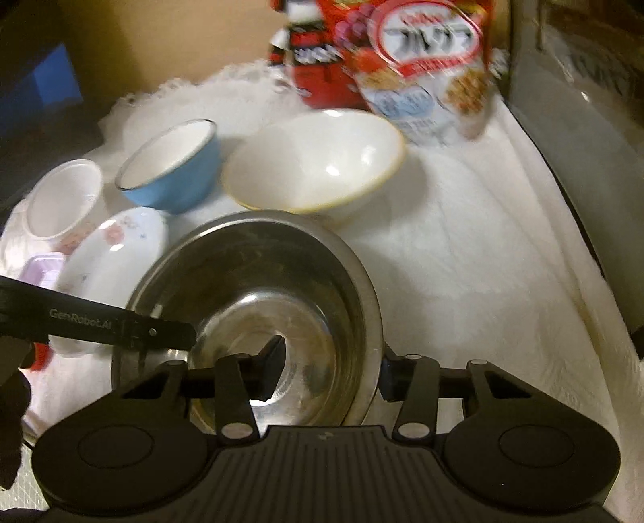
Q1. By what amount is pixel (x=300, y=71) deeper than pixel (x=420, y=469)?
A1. 25.2 cm

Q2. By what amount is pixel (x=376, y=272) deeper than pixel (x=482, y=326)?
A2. 4.6 cm

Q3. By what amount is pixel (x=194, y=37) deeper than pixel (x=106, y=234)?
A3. 4.9 cm

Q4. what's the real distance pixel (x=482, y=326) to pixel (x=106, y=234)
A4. 40.9 cm

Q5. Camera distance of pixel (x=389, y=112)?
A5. 29.7 cm

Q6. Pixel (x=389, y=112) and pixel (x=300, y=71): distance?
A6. 11.6 cm

